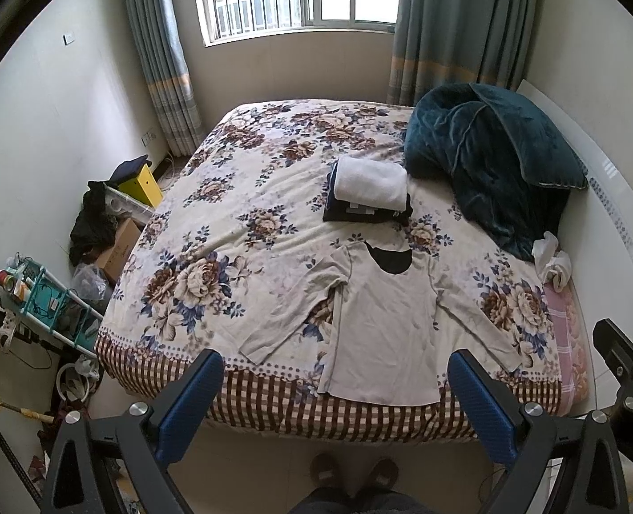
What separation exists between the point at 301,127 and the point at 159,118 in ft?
4.96

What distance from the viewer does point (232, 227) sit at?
889 millimetres

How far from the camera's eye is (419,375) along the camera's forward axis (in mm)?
579

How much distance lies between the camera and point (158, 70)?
151.9cm

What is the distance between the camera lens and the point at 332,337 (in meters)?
0.65

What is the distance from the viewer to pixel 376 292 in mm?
715

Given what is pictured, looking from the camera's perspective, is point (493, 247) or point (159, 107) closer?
point (493, 247)

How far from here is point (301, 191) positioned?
973 millimetres

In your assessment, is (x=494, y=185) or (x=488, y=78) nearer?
(x=494, y=185)

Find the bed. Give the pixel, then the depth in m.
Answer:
(226, 245), 0.859 m

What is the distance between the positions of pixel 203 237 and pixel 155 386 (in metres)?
0.51

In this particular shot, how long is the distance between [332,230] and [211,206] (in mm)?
487

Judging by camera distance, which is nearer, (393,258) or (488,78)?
(393,258)

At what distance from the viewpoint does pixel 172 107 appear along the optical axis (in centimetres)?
179.5

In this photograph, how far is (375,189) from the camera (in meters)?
0.83

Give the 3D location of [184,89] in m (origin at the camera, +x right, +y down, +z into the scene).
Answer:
(-1.058, -1.330, 1.694)

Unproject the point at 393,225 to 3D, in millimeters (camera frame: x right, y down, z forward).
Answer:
(246, -102, 850)

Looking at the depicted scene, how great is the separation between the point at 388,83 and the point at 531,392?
6.381 ft
